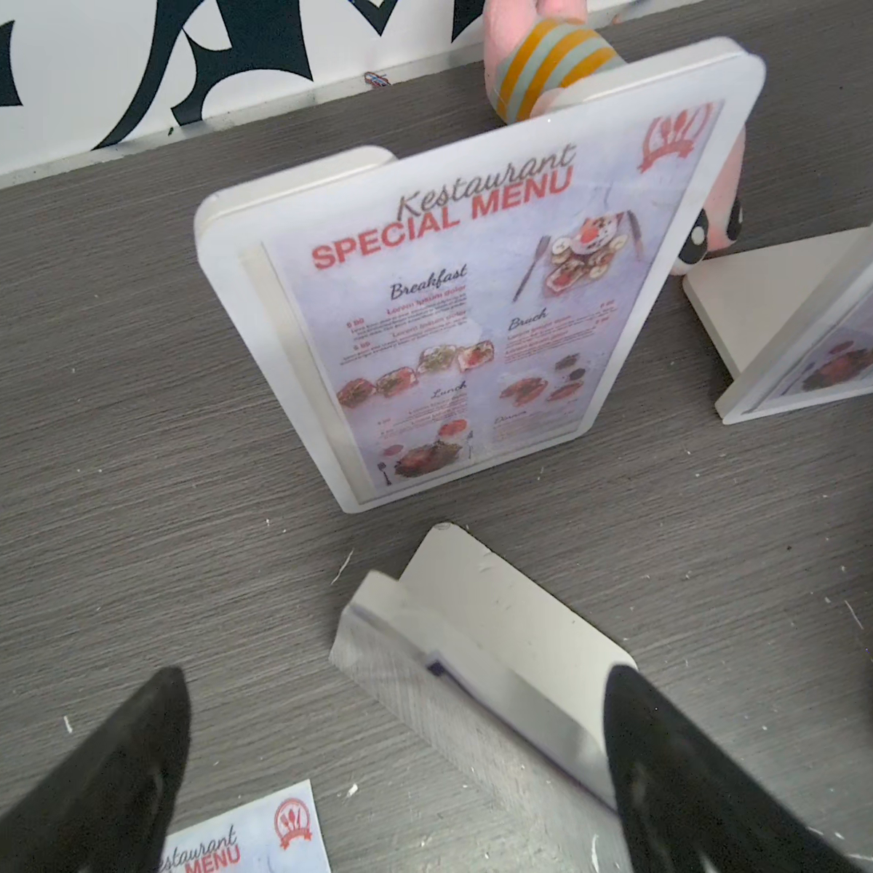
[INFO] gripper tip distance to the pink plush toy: 36.1 cm
